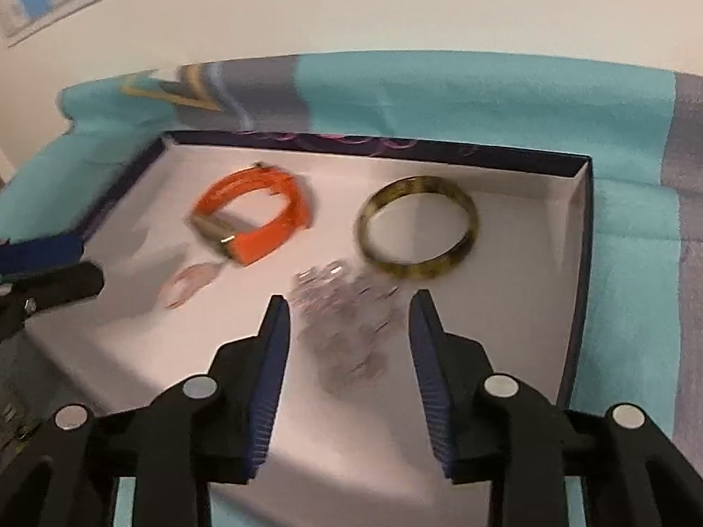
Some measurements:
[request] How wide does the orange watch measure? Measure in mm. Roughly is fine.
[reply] around 60 mm
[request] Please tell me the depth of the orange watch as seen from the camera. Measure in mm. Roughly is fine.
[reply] around 221 mm
